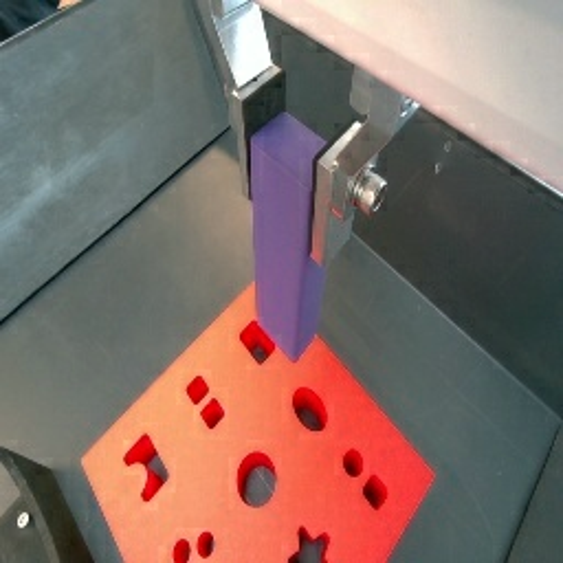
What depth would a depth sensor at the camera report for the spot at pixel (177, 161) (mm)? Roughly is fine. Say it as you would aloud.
five hundred twenty-six millimetres

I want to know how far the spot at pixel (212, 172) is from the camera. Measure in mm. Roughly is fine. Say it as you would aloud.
five hundred twenty-eight millimetres

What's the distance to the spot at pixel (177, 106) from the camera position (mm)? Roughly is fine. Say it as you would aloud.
five hundred twenty-five millimetres

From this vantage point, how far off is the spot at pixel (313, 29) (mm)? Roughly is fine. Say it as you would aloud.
eighty-three millimetres

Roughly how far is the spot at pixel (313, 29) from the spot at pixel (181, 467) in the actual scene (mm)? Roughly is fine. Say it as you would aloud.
two hundred ninety-six millimetres

